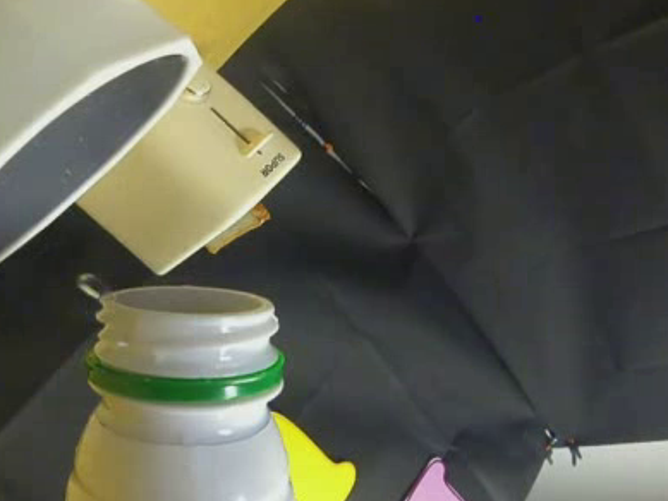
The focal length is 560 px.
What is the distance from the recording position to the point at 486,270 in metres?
1.232

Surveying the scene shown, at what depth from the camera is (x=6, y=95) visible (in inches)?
2.62

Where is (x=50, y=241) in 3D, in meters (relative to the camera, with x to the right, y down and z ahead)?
(-0.404, -0.030, 0.749)

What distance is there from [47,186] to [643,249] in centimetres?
113.6

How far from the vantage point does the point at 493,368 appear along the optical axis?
1.333 meters

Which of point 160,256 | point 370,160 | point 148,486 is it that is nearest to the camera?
point 148,486

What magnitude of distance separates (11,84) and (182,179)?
404mm

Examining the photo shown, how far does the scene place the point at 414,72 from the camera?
994mm

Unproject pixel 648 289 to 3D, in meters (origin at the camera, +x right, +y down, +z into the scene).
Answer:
(0.677, 0.044, 1.070)

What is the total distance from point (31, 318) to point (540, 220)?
3.089 feet

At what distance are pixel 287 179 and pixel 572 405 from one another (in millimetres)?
983

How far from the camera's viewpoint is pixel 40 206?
12.3 centimetres

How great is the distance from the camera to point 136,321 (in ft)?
0.292

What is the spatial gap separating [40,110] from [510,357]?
1.419 meters

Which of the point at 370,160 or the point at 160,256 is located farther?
the point at 370,160

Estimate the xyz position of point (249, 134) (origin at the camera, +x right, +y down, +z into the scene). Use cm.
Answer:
(-6.8, -11.9, 48.9)

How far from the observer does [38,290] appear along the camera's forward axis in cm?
71.1

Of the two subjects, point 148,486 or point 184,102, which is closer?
point 148,486

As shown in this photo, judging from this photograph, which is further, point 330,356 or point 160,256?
point 330,356

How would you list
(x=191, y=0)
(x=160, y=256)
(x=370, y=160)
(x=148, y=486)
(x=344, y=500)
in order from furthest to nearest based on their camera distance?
(x=370, y=160), (x=344, y=500), (x=160, y=256), (x=191, y=0), (x=148, y=486)

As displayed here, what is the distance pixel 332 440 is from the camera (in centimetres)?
96.3

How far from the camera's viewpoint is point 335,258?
1.106 metres

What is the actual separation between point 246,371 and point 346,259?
3.380 feet
